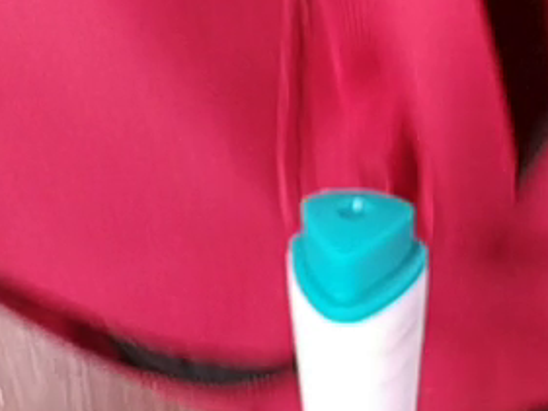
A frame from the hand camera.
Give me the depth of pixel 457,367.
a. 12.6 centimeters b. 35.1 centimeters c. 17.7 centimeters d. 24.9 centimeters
c
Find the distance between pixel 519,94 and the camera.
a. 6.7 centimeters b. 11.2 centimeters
b
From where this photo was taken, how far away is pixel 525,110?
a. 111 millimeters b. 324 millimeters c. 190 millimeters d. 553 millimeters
a
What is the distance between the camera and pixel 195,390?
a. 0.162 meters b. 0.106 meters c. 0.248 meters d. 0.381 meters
a
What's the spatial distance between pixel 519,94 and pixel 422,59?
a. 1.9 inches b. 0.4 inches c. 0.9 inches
c
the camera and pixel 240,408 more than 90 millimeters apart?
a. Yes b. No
a
